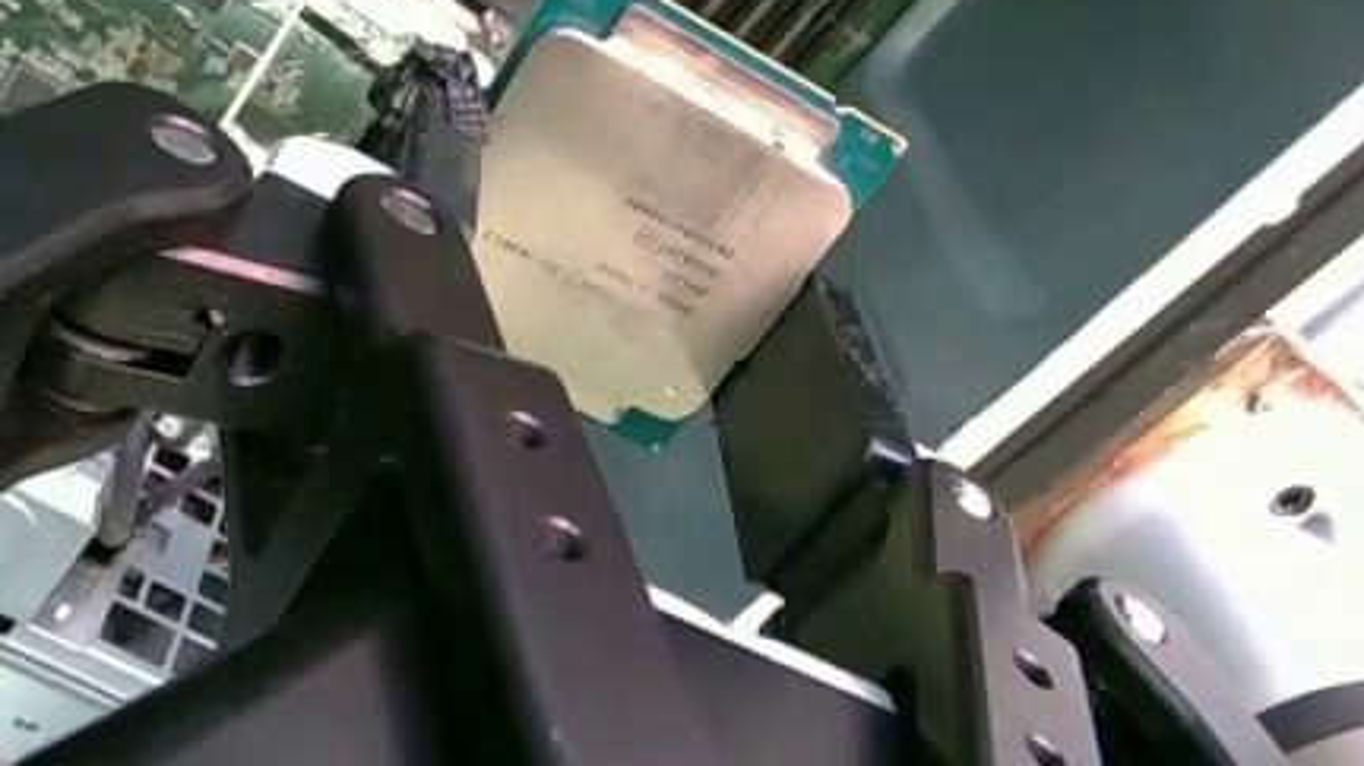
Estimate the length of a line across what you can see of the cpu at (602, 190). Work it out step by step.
Actual size: about 4.3 cm
Edge pixels: (493, 125), (786, 300)
Size in pixels = sqrt((786 - 493)^2 + (300 - 125)^2) = 341 px
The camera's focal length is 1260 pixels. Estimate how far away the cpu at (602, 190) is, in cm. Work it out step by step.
Depth = focal length * actual size / size in pixels = 1260 * 4.3 / 341 = 15.9 cm
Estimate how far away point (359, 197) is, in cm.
11.4
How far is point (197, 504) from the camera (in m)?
0.385
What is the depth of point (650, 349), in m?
0.160
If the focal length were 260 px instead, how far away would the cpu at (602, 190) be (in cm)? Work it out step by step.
Depth = focal length * actual size / size in pixels = 260 * 4.3 / 341 = 3.3 cm
